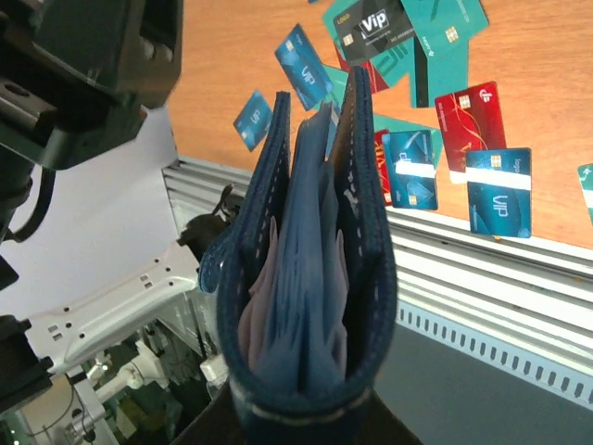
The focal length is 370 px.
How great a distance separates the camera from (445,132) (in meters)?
0.348

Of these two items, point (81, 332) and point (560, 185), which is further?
point (81, 332)

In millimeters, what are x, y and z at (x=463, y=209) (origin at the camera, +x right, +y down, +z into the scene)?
(171, -10, 365)

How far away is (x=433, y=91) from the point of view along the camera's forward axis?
340mm

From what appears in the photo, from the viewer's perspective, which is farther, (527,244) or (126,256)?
(126,256)

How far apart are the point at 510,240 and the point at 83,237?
697 mm

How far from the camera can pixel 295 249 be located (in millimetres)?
64

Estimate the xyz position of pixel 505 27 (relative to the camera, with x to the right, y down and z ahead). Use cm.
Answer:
(16.6, -15.1, 28.4)

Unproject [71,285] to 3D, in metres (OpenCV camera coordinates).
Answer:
(-0.426, 0.125, 0.692)

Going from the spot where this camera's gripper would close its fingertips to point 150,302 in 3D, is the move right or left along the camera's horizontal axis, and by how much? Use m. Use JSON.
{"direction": "left", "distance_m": 0.176}

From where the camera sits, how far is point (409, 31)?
0.332 meters

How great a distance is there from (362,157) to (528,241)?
1.096 feet

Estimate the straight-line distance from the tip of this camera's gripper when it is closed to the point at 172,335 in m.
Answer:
1.350

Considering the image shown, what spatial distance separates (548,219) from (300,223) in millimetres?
333

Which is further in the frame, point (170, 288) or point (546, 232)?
point (170, 288)

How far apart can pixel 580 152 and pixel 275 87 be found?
33.6cm

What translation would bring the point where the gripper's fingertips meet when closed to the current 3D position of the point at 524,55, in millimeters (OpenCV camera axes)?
(180, -163, 187)

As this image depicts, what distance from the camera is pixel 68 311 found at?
0.408m

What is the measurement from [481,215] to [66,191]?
66.0 cm

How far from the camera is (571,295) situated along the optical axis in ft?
1.071

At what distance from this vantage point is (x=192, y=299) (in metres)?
0.950

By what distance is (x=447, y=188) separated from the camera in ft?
1.208

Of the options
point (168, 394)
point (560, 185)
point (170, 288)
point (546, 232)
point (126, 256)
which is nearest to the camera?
point (560, 185)

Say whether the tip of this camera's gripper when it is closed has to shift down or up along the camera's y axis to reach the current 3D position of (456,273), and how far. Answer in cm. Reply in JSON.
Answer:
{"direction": "down", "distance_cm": 2.5}

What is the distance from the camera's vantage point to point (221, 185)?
64.3 centimetres

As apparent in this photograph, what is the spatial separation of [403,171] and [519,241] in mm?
130

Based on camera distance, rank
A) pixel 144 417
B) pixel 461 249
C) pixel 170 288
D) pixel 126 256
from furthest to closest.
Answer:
pixel 144 417
pixel 126 256
pixel 170 288
pixel 461 249
